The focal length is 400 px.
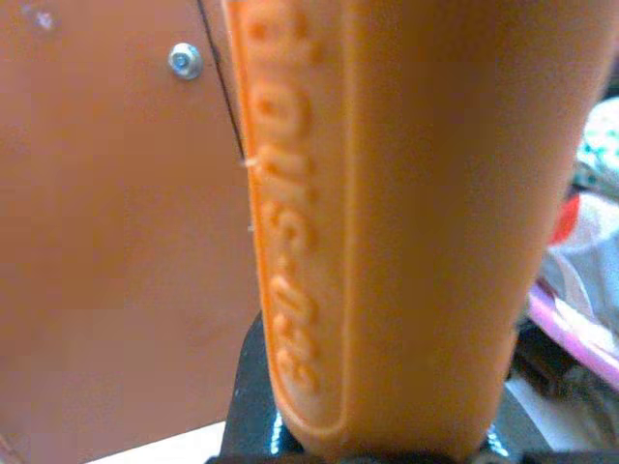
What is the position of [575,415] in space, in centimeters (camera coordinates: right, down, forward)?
(59.6, 41.2, 87.8)

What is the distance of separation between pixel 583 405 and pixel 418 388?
3.386 ft

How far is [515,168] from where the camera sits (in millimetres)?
47

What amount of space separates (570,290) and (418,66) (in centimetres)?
80.7

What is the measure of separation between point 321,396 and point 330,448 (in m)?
0.01

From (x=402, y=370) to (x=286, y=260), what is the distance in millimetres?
25

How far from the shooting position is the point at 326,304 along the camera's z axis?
0.06 meters

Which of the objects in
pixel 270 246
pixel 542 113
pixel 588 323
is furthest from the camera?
pixel 588 323

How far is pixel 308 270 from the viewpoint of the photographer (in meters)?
0.06

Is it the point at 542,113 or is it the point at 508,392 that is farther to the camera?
the point at 508,392

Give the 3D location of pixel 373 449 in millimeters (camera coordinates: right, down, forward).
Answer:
(11, 38, 68)

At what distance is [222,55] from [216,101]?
0.272 feet

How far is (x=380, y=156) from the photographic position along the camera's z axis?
0.05 metres

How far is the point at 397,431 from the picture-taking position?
65 millimetres

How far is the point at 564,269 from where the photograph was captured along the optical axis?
70.1 cm

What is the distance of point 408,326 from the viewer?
0.06 m

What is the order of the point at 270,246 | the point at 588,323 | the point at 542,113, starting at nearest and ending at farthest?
the point at 542,113 < the point at 270,246 < the point at 588,323

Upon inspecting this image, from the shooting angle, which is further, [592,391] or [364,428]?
[592,391]

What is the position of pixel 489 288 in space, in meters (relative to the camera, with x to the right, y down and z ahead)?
(0.025, 0.008, 0.054)

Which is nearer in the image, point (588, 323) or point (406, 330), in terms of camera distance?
point (406, 330)

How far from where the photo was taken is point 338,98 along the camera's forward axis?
0.158 feet

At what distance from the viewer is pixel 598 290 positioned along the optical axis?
0.63 meters

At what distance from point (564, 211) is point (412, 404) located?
0.75 m
